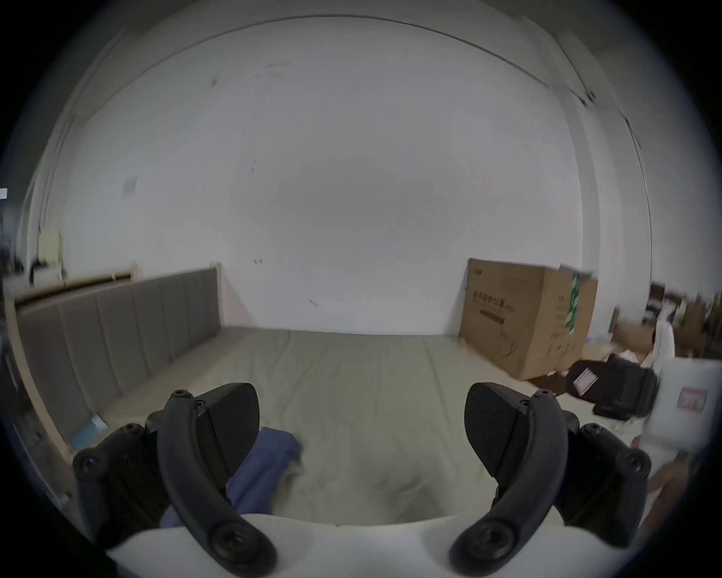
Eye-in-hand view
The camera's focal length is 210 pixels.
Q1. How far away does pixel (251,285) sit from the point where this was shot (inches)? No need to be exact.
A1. It's 45 inches away.

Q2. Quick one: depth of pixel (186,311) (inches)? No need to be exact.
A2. The camera is 30 inches from pixel (186,311).

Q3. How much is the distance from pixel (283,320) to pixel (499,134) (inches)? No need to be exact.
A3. It's about 78 inches.

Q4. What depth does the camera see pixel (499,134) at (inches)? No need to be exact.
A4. 42 inches or so.

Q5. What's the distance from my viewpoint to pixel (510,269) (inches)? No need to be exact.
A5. Depth: 33 inches.

